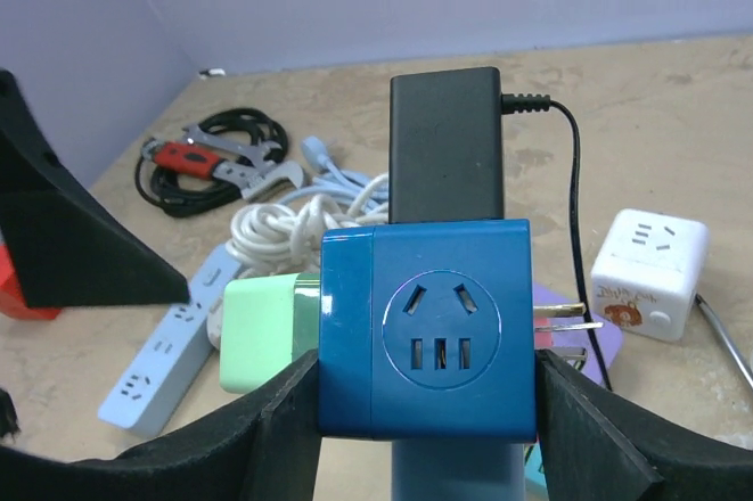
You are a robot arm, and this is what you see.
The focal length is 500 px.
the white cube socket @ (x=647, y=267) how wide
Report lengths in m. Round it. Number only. 0.06
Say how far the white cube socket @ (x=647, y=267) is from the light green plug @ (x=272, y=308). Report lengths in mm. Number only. 214
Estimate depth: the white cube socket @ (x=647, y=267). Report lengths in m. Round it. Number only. 0.29
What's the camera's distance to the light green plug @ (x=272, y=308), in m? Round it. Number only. 0.16
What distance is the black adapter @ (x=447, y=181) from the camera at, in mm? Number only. 145
